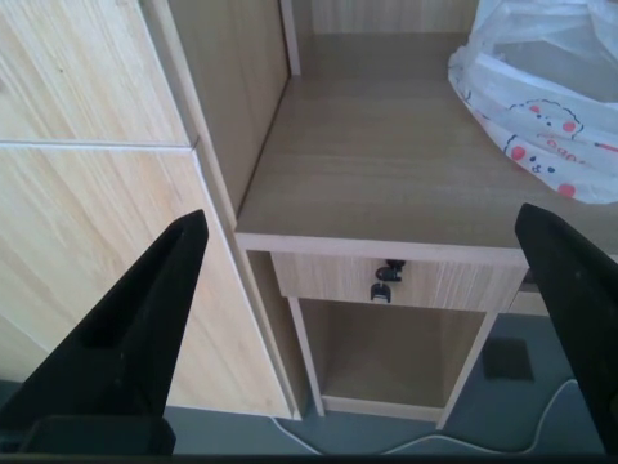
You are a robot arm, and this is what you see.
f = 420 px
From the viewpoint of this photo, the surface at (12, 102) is 0.350 m away.
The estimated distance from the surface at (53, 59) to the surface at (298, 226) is 0.251 m.
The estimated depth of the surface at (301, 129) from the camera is 0.545 m.
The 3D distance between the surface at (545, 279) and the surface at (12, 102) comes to 0.406 m.
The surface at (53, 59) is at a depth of 0.315 m.
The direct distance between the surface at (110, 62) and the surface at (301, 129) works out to 0.272 m.
